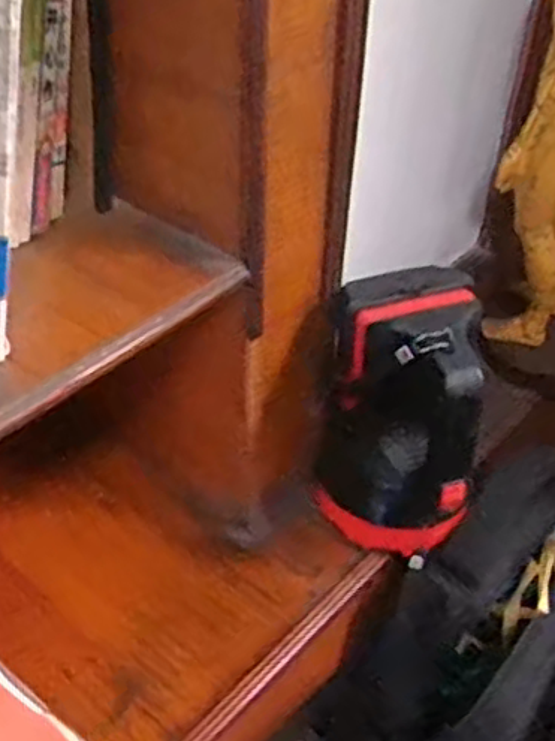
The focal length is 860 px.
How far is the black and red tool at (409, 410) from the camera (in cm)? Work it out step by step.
Edges: (422, 267), (385, 553)
Real size across the view ≈ 22.8 cm
Apparent size = √((422 - 385)² + (553 - 267)²) = 288 px
Depth = focal length × real size / apparent size = 860 × 22.8 / 288 = 68.1 cm
